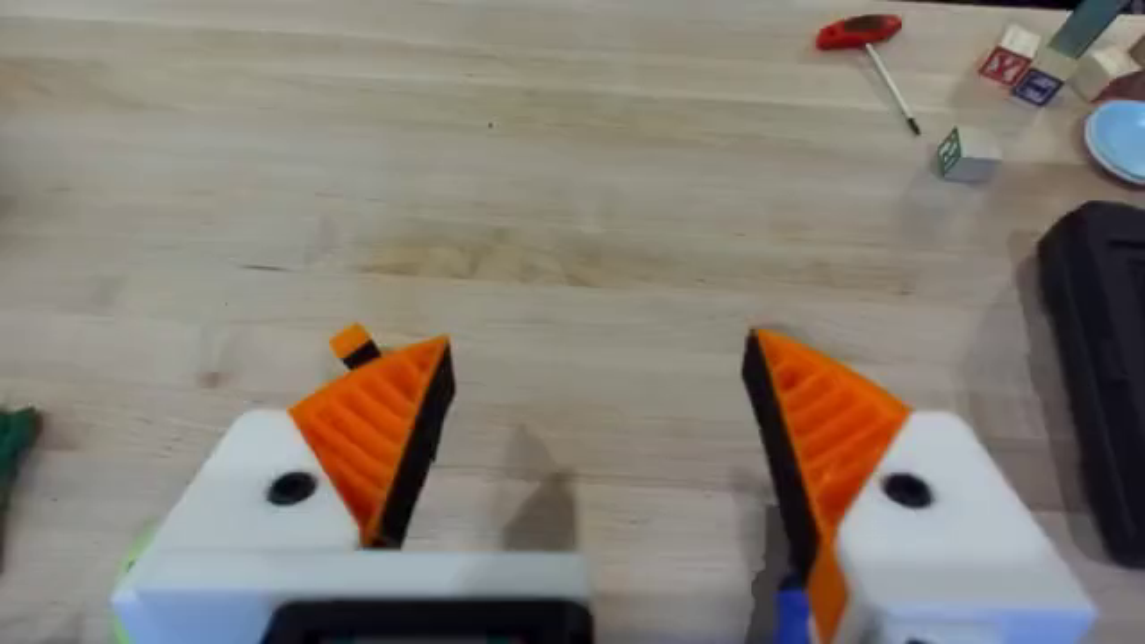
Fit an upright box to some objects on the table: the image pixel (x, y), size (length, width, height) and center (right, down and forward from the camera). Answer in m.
1. wooden alphabet block: [966, 154]; [0.038, 0.030, 0.031]; [0.304, -0.128, 0.502] m

